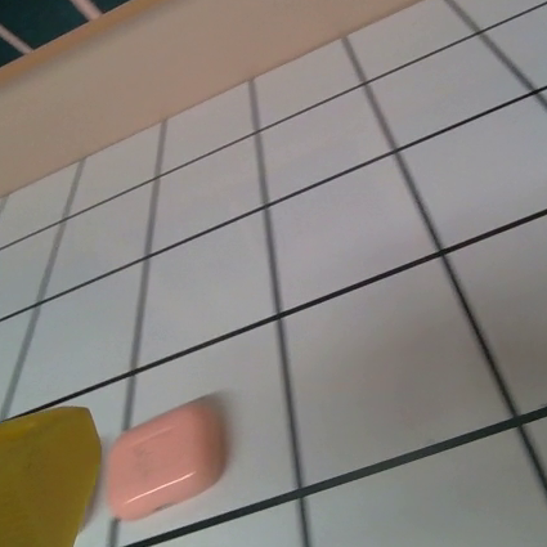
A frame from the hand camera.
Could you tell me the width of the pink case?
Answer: approx. 0.043 m
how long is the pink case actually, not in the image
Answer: approx. 0.060 m
